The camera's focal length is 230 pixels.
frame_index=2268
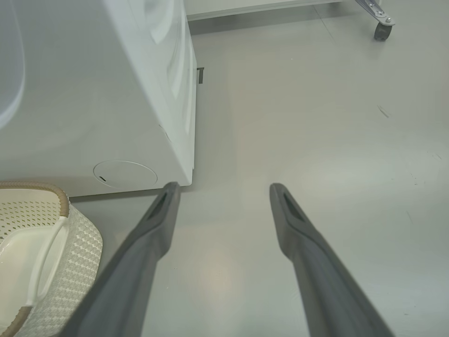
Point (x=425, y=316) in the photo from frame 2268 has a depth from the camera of 0.306 metres.
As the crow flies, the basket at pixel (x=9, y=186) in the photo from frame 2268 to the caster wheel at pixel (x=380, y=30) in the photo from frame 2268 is 0.913 metres.
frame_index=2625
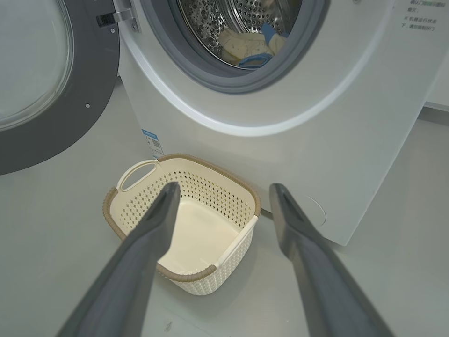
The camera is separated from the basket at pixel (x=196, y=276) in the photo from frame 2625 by 0.312 metres.
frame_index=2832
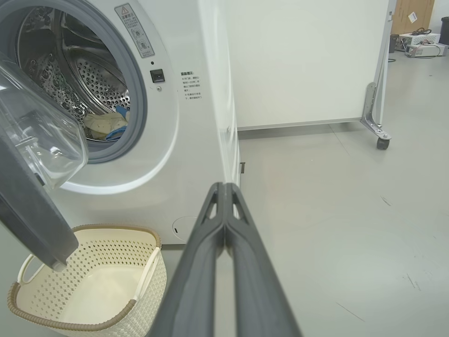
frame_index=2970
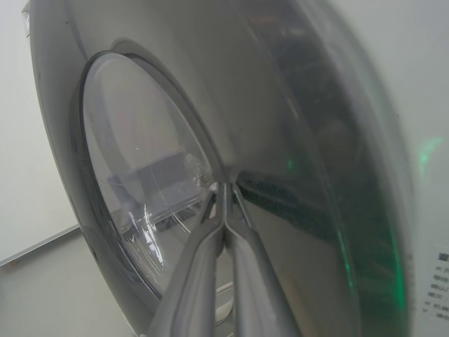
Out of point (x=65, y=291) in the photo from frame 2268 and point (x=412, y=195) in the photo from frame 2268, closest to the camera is point (x=65, y=291) in the photo from frame 2268.
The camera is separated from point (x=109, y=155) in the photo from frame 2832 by 0.452 metres.
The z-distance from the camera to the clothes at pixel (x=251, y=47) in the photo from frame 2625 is 0.455 metres.
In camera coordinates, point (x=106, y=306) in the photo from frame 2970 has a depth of 0.621 metres.
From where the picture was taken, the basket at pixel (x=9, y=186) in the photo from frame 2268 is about 0.320 metres away.
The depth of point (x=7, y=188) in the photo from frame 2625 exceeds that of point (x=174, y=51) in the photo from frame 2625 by 0.247 metres.
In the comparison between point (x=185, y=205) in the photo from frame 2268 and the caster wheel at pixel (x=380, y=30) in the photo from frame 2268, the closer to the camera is point (x=185, y=205) in the photo from frame 2268.
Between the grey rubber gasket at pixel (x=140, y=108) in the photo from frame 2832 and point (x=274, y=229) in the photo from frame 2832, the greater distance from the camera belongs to point (x=274, y=229) in the photo from frame 2832.
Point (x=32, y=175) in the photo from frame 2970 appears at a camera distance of 0.798 metres.
